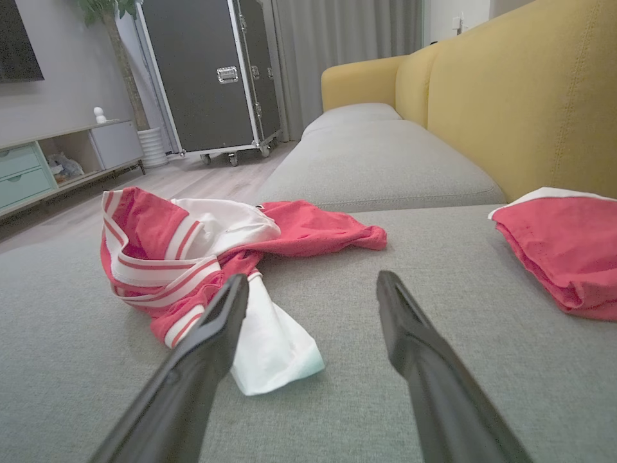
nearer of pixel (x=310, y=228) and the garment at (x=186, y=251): the garment at (x=186, y=251)
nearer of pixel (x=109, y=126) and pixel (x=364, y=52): pixel (x=109, y=126)
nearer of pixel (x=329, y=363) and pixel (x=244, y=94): pixel (x=329, y=363)
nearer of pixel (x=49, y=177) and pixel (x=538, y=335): pixel (x=538, y=335)
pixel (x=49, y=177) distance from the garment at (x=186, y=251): 2.48 m
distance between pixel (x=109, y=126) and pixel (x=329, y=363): 3.11 m
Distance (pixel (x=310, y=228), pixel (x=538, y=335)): 0.24 m
